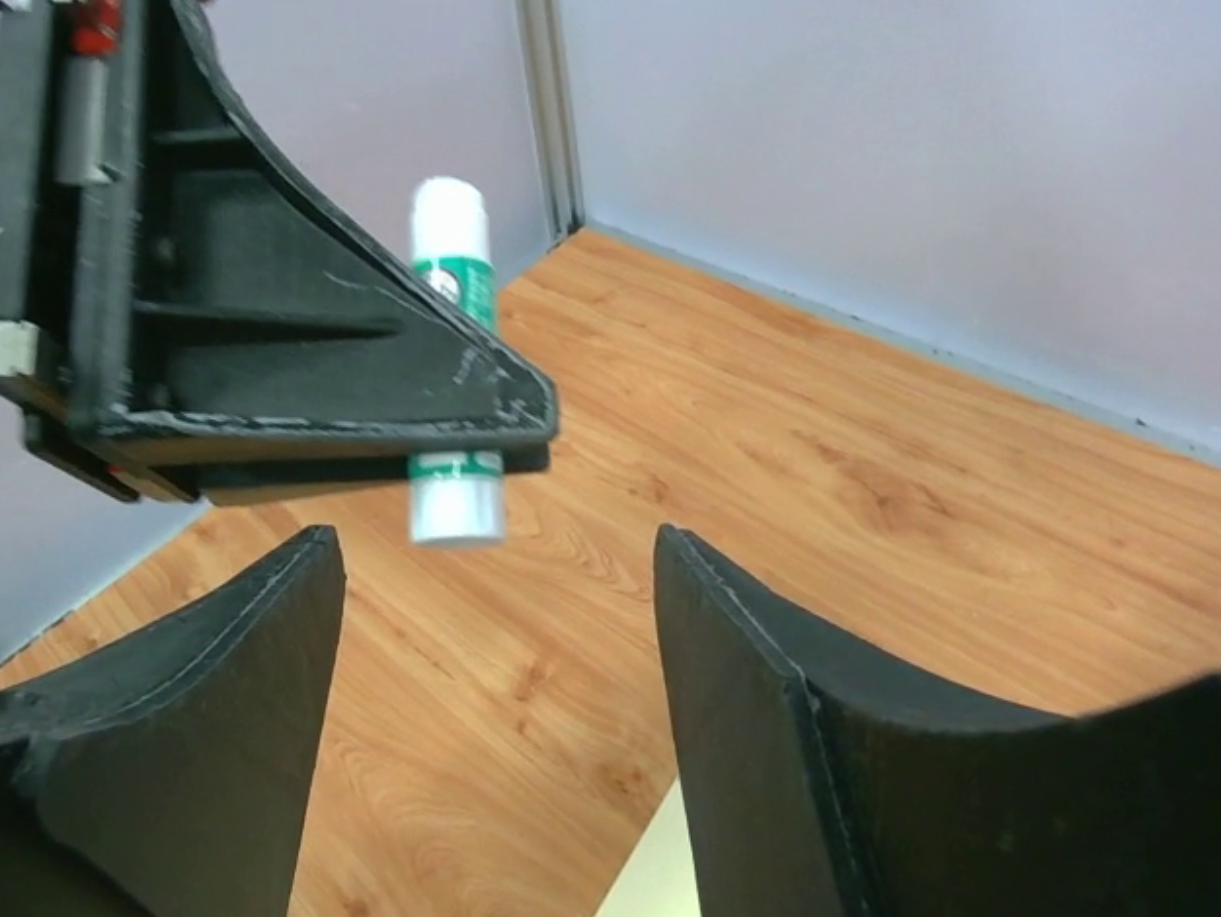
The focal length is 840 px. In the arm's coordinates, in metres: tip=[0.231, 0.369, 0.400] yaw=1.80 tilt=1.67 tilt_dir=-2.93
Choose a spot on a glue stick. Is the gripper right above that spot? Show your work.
Glue stick: at (455, 519)
Going straight down, the gripper lands: below the picture
Gap right in the picture ~ -0.004 m
Gap up in the picture ~ 0.015 m
Picture right, in the arm's axes = (cos(yaw), sin(yaw)) = (cos(1.80), sin(1.80)) = (-0.227, 0.974)
Picture up, in the arm's axes = (-sin(yaw), cos(yaw)) = (-0.974, -0.227)
Move = gap right * picture right + gap up * picture up = -0.004 * (-0.227, 0.974) + 0.015 * (-0.974, -0.227) = (-0.014, -0.007) m
New position = tip + move = (0.231, 0.369) + (-0.014, -0.007) = (0.217, 0.362) m
Length of the move = sqrt((-0.014)**2 + (-0.007)**2) = 0.016 m
Lined up (within 0.02 m)? 0.016 < 0.02, so yes
